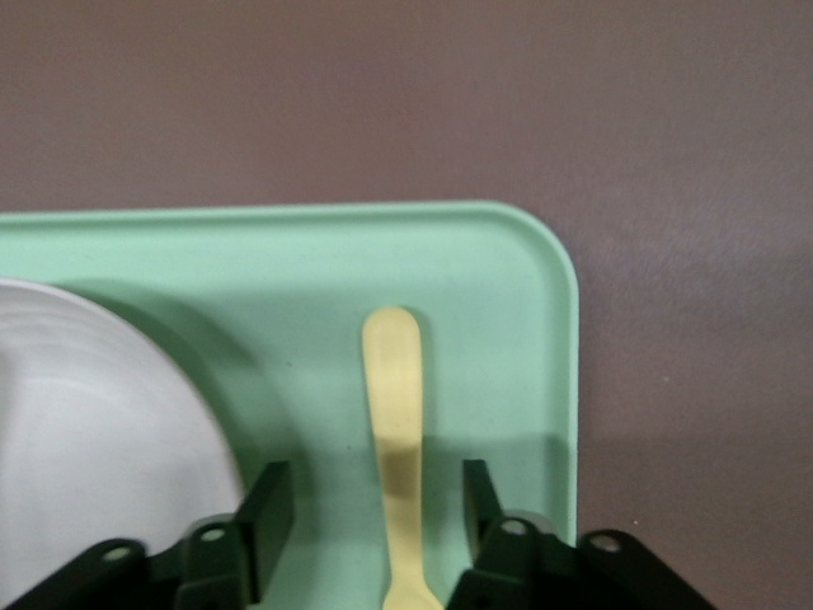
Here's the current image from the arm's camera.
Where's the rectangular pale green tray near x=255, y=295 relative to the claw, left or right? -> left
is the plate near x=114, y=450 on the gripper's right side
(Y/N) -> N
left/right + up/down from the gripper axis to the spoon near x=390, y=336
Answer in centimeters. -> right 0.4 and up 4.7
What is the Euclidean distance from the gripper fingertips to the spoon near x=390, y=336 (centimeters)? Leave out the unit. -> 5.2
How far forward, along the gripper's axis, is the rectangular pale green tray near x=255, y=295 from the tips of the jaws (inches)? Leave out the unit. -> 1.5
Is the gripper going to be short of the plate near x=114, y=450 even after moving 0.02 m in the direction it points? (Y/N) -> Y
